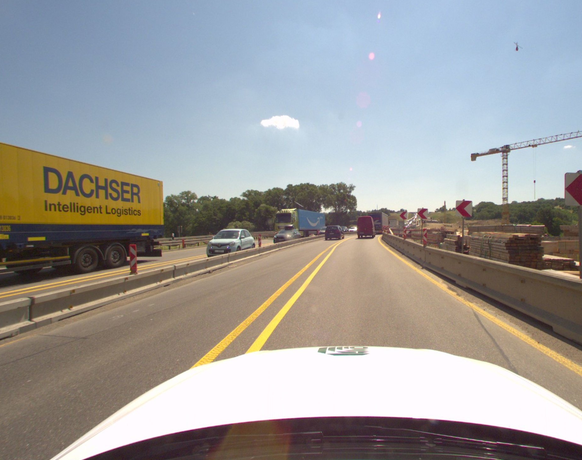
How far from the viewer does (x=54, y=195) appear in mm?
11227

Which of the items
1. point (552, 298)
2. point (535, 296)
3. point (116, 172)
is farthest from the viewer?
point (116, 172)

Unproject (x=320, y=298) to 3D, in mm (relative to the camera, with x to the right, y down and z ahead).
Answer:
(721, 1524, 6839)

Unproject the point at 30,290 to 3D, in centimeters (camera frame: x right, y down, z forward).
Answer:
(-694, 162, 965)

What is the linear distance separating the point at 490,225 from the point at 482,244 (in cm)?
1049

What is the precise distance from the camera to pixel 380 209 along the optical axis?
179 ft

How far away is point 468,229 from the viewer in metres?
22.8

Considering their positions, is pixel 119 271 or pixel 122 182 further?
pixel 122 182

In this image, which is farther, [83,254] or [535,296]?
[83,254]

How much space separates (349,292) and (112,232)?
34.4ft

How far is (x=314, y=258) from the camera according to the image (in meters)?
15.3

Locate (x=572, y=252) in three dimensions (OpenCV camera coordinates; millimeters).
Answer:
(17150, 1378, 16221)

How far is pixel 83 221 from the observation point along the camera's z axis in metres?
12.3

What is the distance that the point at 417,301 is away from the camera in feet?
20.4

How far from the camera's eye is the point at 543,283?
4258mm

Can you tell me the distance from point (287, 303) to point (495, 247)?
9777 millimetres

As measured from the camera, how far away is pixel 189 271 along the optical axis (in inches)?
407

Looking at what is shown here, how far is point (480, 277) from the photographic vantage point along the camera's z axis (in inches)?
257

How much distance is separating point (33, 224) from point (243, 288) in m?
6.98

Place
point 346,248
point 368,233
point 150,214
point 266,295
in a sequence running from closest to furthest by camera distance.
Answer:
1. point 266,295
2. point 150,214
3. point 346,248
4. point 368,233

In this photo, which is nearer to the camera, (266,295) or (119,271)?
(266,295)

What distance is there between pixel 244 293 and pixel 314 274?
10.6 ft

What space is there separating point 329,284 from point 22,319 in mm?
6055
